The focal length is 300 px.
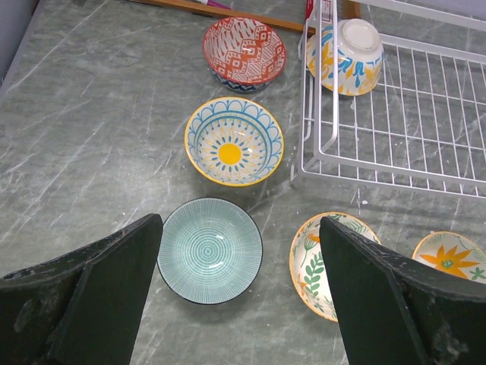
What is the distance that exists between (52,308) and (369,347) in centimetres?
8.7

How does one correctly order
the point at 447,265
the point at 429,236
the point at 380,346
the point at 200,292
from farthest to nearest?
the point at 447,265
the point at 429,236
the point at 200,292
the point at 380,346

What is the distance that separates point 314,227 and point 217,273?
12.9cm

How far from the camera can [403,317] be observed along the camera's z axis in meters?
0.070

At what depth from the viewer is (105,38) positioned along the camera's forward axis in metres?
0.445

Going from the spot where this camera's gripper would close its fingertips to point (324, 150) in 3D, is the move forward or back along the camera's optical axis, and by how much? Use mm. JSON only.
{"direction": "forward", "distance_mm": 174}

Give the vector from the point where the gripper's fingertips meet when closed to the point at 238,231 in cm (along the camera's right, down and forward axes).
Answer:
(-0.6, 3.6, 20.0)

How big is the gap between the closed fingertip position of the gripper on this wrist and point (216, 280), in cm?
21.3

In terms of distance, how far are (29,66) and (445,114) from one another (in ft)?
2.172

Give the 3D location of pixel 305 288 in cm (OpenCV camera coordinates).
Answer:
(7.5, 12.5, 35.7)

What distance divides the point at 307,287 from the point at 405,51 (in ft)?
1.549

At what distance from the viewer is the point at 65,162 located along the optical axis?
37.7 centimetres

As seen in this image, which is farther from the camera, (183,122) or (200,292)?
(183,122)

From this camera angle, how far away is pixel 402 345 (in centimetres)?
7.2

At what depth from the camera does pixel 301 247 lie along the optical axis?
1.234ft

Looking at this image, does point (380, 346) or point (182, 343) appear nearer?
point (380, 346)

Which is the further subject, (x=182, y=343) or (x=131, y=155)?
(x=131, y=155)

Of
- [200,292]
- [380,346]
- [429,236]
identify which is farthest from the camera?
[429,236]

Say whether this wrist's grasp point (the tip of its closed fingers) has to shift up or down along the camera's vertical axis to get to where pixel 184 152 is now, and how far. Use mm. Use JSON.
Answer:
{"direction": "up", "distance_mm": 64}

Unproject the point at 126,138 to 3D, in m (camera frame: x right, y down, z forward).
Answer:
(-0.157, -0.062, 0.401)

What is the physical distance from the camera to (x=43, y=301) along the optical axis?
0.207ft

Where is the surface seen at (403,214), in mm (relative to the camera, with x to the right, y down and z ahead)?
(239, 45, 436)

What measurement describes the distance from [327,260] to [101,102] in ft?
1.286

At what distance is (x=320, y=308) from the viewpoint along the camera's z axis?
1.076 ft

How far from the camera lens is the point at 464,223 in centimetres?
44.9

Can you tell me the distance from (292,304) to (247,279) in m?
0.090

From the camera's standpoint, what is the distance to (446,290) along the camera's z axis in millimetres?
61
